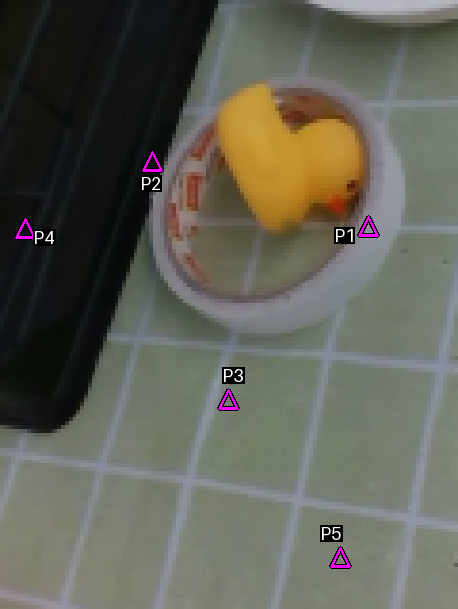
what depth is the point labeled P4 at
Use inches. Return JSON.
{"result_in": 18.3}
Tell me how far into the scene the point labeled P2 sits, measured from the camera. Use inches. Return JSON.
{"result_in": 18.3}
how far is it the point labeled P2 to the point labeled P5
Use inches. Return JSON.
{"result_in": 7.2}
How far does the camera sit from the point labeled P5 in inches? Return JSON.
{"result_in": 14.5}
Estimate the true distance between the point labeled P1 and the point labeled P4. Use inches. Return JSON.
{"result_in": 6.0}
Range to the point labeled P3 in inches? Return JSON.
{"result_in": 16.3}
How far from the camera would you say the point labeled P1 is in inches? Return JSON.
{"result_in": 15.1}
